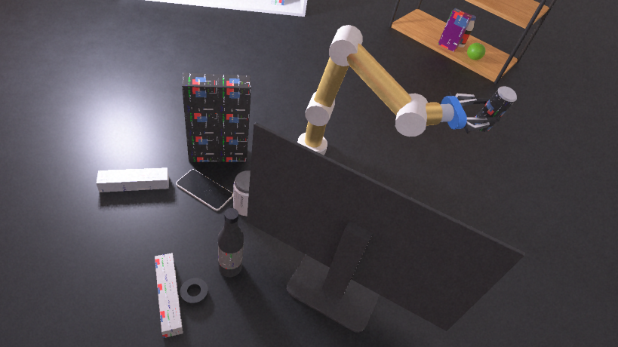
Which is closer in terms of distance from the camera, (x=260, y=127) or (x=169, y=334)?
(x=260, y=127)

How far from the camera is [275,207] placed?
3.223 feet

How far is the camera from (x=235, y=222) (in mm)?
912

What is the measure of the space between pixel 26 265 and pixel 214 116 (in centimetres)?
58.7

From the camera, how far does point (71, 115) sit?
4.423ft

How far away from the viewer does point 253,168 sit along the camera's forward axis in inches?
36.59

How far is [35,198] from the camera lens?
1125 mm

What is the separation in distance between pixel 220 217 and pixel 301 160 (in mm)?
436

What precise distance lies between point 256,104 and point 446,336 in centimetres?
97.2

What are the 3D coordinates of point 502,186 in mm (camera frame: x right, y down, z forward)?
(662, 45, 1433)

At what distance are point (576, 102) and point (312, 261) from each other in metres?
1.502

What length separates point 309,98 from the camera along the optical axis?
5.228 feet

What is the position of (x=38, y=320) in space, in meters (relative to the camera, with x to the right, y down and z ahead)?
(-0.595, 0.325, 0.920)

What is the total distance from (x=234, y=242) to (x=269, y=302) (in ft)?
0.629

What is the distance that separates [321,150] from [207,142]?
0.363 meters

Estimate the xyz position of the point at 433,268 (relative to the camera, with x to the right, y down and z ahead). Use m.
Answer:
(0.254, 0.193, 0.853)

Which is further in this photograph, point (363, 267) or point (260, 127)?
point (363, 267)

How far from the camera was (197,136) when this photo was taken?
1220mm

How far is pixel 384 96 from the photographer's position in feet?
3.490

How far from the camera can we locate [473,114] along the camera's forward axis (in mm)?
1688
